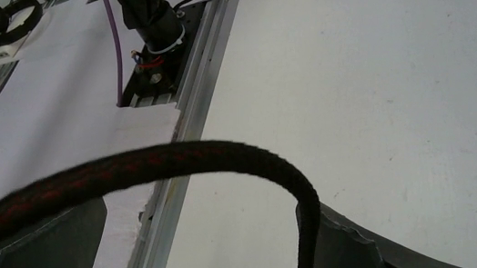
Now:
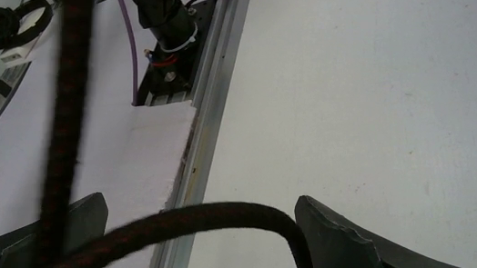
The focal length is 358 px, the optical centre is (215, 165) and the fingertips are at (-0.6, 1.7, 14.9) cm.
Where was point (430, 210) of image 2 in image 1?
[407, 217]
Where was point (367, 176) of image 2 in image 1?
[346, 182]
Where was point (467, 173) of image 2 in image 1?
[444, 181]
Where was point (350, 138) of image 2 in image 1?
[331, 143]
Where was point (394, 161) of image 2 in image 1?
[373, 167]
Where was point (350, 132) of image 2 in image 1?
[332, 137]
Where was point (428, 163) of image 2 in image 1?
[406, 170]
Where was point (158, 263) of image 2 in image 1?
[136, 266]
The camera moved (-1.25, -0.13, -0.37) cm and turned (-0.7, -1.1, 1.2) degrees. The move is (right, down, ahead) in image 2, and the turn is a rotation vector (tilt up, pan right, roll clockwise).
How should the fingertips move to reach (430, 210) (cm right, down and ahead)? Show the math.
Match in image 1: (407, 217)
Lens distortion: small
With the camera's turn undone = (407, 217) rotated by (0.7, 1.1, -1.2) degrees = (417, 209)
Disparity in x = 417 - 430 = -13 px
Pixels from centre = 417 - 215 = 202 px
Depth = (focal length * move right - pixels from centre * move ahead) / disparity = (358 * (-1.25) - 202 * (-0.37)) / (-13) = (-447.5 - (-74.74)) / (-13) = -372.76 / (-13) = 28.7 cm
Right of the camera ~ 17.5 cm
Down from the camera ~ 3.7 cm
From the fingertips = (right, down, depth) - fingertips = (17.5, 3.7, 28.7) - (-0.6, 1.7, 14.9) = (18.1, 2.0, 13.8) cm
Between the fingers? no
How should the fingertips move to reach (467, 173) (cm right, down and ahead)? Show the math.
Match in image 1: (444, 181)
Lens distortion: small
With the camera's turn undone = (444, 181) rotated by (0.7, 1.1, -1.2) degrees = (454, 172)
Disparity in x = 454 - 467 = -13 px
Pixels from centre = 454 - 215 = 239 px
Depth = (focal length * move right - pixels from centre * move ahead) / disparity = (358 * (-1.25) - 239 * (-0.37)) / (-13) = (-447.5 - (-88.43)) / (-13) = -359.07 / (-13) = 27.6 cm
Right of the camera ~ 19.7 cm
Down from the camera ~ 0.7 cm
From the fingertips = (right, down, depth) - fingertips = (19.7, 0.7, 27.6) - (-0.6, 1.7, 14.9) = (20.3, -1.0, 12.7) cm
Between the fingers? no
